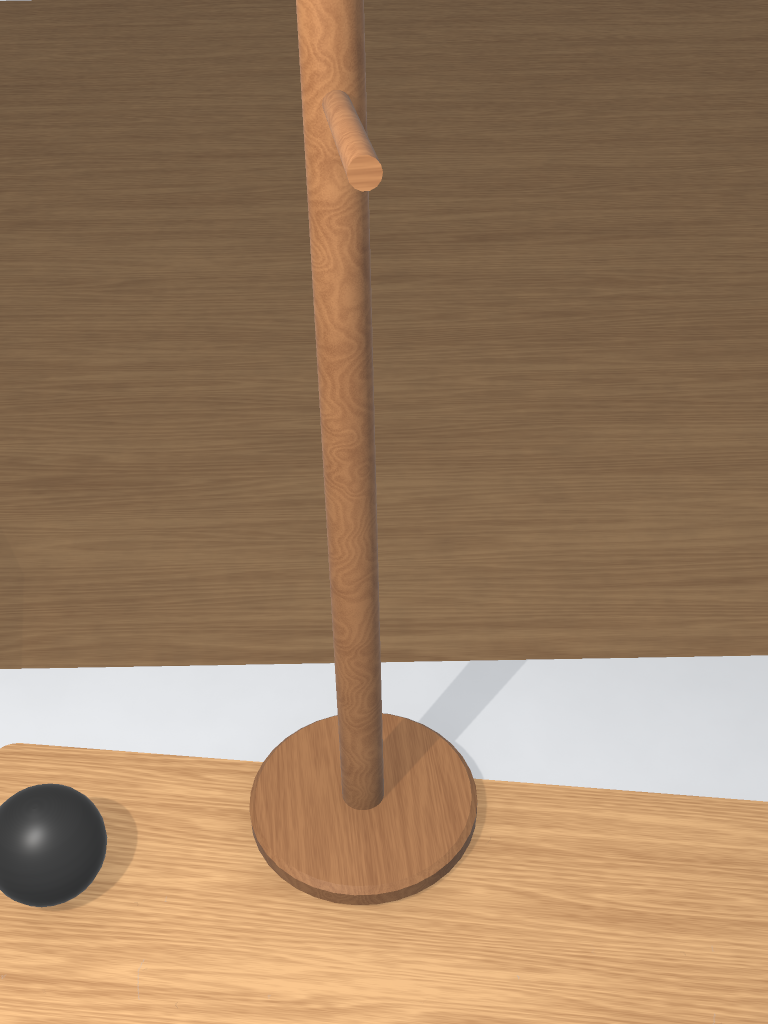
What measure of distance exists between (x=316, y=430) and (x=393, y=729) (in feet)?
5.559

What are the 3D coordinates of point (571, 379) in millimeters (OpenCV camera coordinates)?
(373, -264, 2452)

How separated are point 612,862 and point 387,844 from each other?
4.40 inches

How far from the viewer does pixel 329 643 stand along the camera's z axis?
1877 millimetres

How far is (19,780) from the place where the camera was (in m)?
0.654

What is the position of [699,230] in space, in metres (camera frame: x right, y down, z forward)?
(0.760, -0.678, 2.965)

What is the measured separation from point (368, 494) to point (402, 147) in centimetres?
306.9

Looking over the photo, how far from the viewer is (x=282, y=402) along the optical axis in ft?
7.887

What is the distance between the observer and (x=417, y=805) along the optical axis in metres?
0.619

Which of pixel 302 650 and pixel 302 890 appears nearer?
pixel 302 890

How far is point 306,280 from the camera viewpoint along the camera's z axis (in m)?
2.798

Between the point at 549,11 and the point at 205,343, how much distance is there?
8.045 feet

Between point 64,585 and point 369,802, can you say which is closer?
point 369,802

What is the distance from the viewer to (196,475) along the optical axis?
2221 mm

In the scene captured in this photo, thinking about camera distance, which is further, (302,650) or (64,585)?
(64,585)

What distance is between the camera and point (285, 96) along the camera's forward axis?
3.726 m

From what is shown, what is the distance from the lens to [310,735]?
2.155ft
